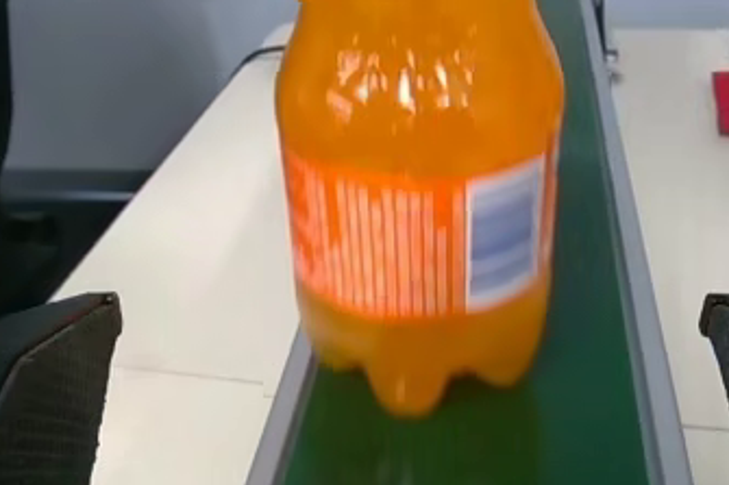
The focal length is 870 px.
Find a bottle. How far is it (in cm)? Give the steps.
Pixel: (421, 159)
Endpoints: (281, 69), (560, 69)
Span in pixels = 560 - 281 = 279 px
Real span ~ 5.8 cm
Distance = focal length * real span / span in pixels = 870 * 5.8 / 279 = 18.1 cm
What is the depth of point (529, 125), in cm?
17.3
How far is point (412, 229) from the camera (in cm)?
17.7
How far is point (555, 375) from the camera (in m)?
0.199
